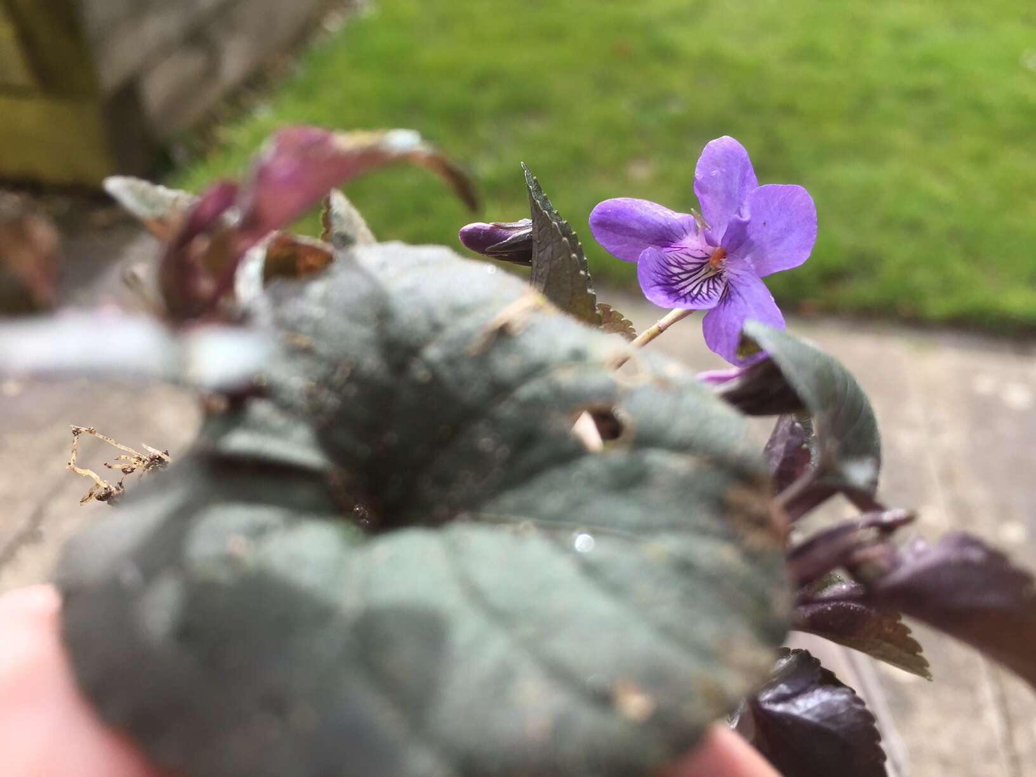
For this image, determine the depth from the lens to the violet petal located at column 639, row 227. 116mm
